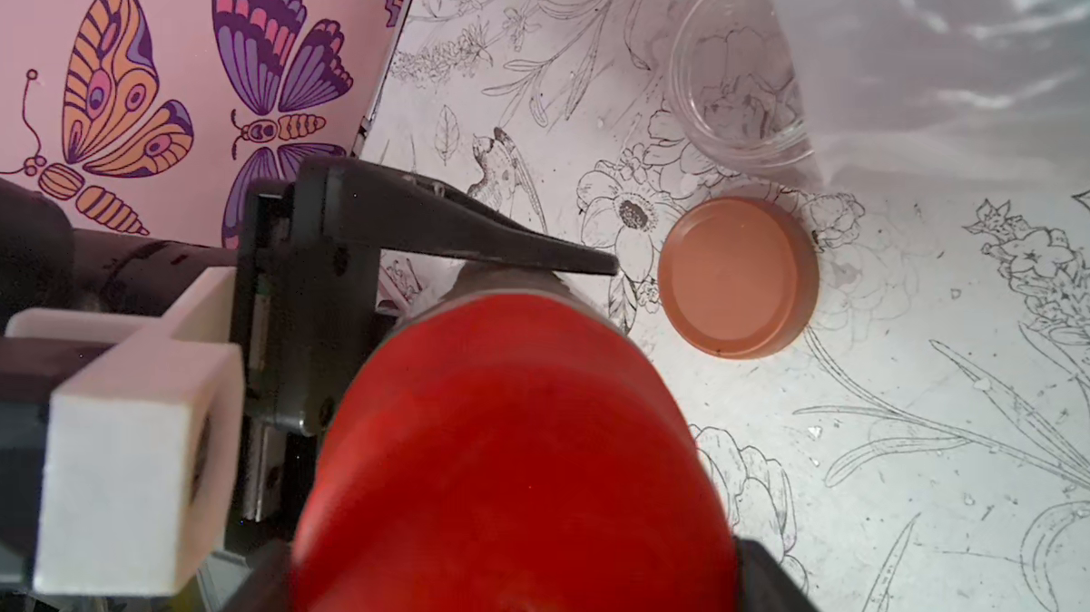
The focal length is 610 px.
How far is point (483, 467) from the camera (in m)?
0.080
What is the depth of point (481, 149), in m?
0.505
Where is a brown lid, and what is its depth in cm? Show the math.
Position in the image: (737, 272)
Edges: (658, 277), (818, 277)
Apparent size = 818 - 658 = 160 px
Physical size ~ 8.3 cm
Distance = focal length * physical size / apparent size = 610 * 8.3 / 160 = 31.6 cm
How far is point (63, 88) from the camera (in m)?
0.529
